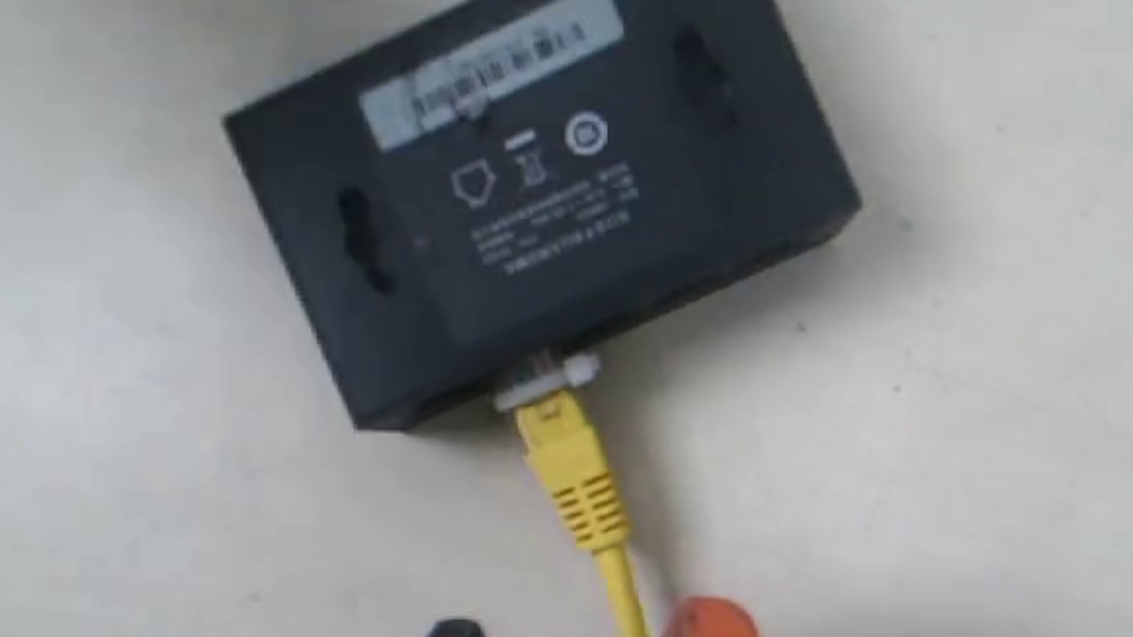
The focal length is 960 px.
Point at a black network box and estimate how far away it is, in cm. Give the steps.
Position in the image: (540, 196)
Opposite edges: (295, 290), (802, 65)
Span in the image = sqrt((802 - 295)^2 + (290 - 65)^2) = 555 px
Real span ≈ 8.3 cm
Depth = focal length * real span / span in the image = 960 * 8.3 / 555 = 14.4 cm
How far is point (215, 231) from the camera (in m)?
0.174
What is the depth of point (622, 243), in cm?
14.3
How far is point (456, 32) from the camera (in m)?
0.146
